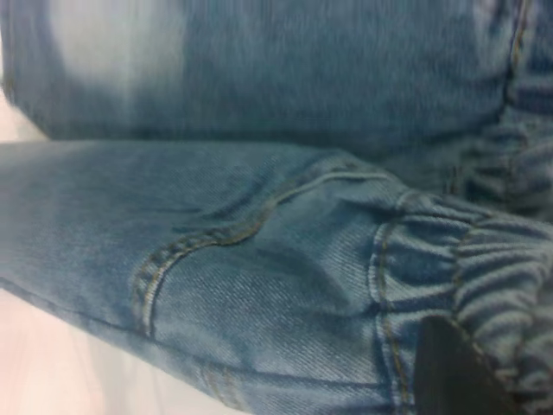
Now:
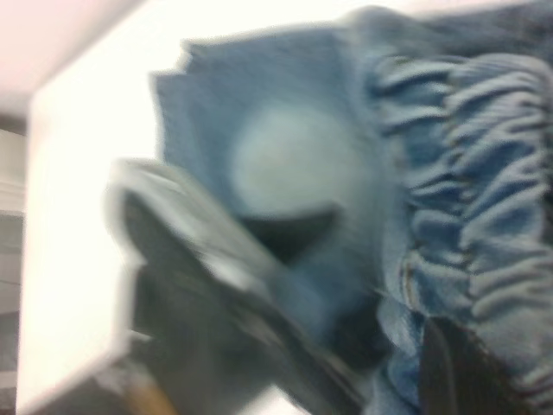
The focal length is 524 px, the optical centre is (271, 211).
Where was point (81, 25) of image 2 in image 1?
out of view
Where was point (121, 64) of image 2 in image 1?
out of view
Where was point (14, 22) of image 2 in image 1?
out of view
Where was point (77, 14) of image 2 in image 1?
out of view
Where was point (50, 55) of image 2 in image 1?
out of view
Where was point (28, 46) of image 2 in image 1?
out of view
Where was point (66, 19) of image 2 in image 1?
out of view
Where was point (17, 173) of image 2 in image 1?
out of view
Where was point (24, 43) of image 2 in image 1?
out of view
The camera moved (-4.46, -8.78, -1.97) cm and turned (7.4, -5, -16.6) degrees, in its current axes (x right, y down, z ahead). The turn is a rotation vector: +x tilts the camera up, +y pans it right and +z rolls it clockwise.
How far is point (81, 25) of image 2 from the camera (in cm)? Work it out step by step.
Same point in image 1: out of view, so can't triangulate
Depth by eye ≈ 69.8 cm
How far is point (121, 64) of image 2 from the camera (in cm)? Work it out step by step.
Same point in image 1: out of view, so can't triangulate
Depth by eye ≈ 58.6 cm
